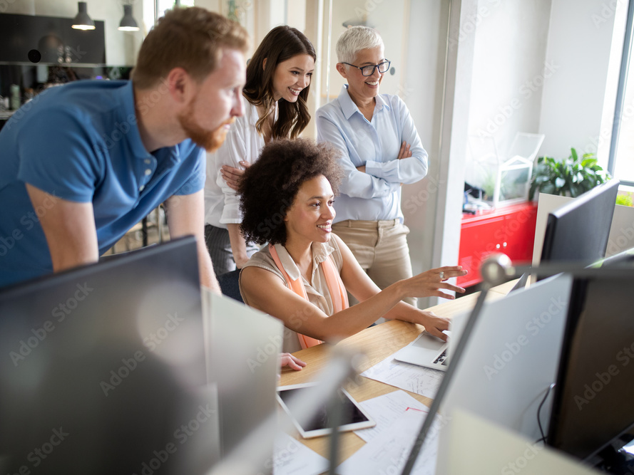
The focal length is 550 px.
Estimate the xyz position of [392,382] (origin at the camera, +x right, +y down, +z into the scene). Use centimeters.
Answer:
(19, 37, 142)

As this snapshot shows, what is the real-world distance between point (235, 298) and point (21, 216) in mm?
782

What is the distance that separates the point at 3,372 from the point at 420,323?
1402 mm

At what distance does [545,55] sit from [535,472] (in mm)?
4622

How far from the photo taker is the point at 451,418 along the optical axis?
0.70m

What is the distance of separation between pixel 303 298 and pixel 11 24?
1573mm

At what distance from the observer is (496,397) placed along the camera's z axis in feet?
2.88

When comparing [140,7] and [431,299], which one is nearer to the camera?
[140,7]

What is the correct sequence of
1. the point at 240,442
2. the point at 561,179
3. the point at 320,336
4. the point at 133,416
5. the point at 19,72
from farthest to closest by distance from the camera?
the point at 561,179 > the point at 19,72 > the point at 320,336 > the point at 240,442 > the point at 133,416

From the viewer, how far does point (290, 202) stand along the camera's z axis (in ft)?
6.00

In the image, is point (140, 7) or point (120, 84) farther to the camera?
point (140, 7)

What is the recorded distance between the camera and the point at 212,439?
764mm

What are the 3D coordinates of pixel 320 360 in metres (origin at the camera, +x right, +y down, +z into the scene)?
(0.01, 0.34, 1.53)

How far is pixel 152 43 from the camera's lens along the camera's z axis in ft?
3.28

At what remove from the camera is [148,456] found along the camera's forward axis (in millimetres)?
713

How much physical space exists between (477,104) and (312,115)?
1.78 meters

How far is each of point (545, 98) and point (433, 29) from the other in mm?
1780

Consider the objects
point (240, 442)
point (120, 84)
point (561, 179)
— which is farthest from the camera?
point (561, 179)

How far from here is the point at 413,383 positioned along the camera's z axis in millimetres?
1420

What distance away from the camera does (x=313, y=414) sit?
121 centimetres

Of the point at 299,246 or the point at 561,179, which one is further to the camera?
the point at 561,179

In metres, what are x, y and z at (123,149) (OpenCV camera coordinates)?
(-0.39, -0.18, 1.11)

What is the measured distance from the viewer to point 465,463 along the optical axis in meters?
0.70
